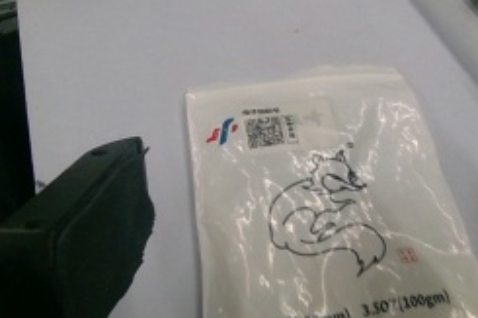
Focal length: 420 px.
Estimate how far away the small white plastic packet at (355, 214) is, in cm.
12.9
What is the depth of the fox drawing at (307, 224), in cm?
12.8
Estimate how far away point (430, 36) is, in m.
0.169
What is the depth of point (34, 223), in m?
0.061
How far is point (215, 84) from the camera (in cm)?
15.4
